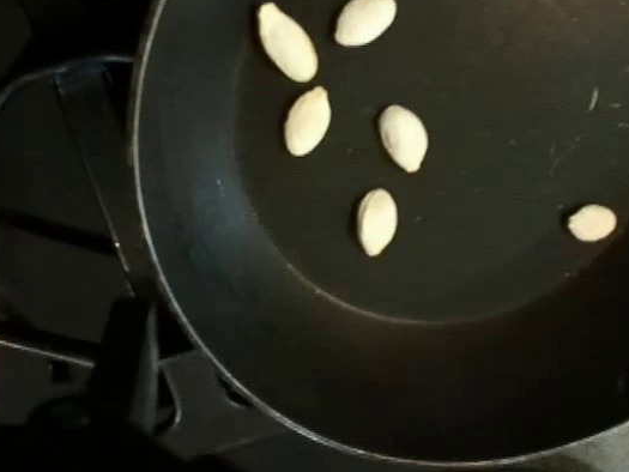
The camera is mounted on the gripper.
- depth of point x=483, y=116
- It's about 11.0 in away.
- What's the camera depth reading for point x=485, y=137?
- Approximately 11.1 in.
- How distant is point x=443, y=428 from point x=284, y=457?
- About 4.3 in.
- Distance from camera: which is greater, point x=222, y=43 or point x=284, y=457?
- Point x=284, y=457 lies farther out.
- Report the depth value at point x=174, y=201.
- Looks like 9.8 in.
- From the camera, how far is point x=525, y=114?
- The depth is 11.0 in.
